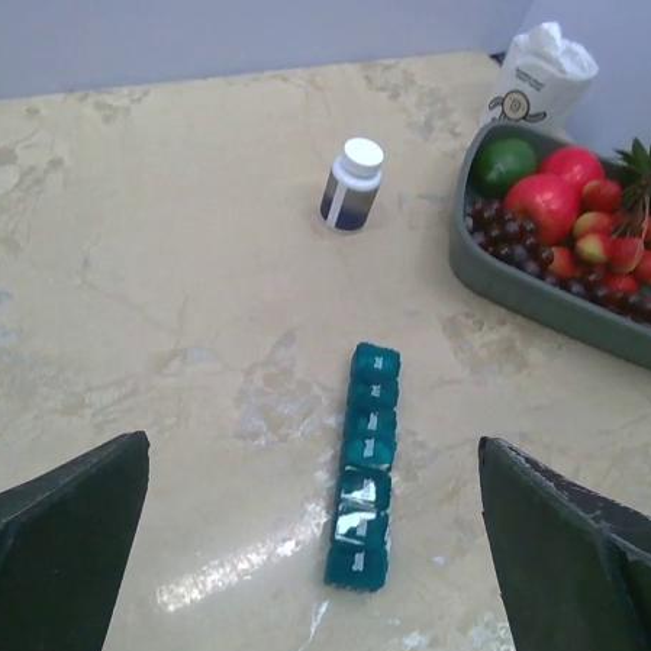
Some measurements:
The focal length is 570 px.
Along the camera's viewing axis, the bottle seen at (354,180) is 53.4 centimetres out.
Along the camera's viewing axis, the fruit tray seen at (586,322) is 55.0 centimetres out.
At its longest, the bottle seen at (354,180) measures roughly 9.2 centimetres.
